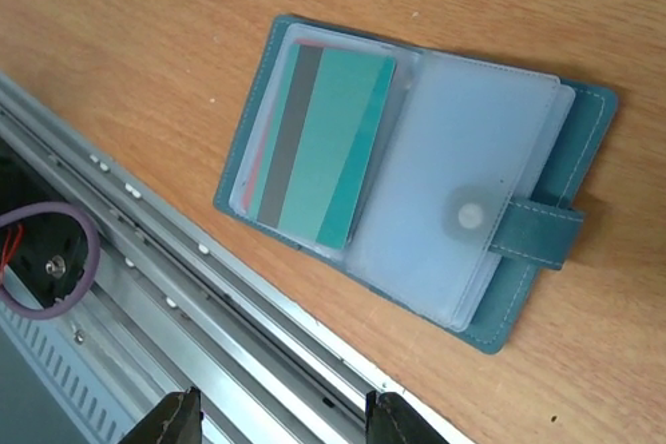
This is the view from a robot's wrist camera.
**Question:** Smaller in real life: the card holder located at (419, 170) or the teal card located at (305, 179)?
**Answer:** teal card

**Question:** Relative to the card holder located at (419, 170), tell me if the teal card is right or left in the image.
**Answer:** left

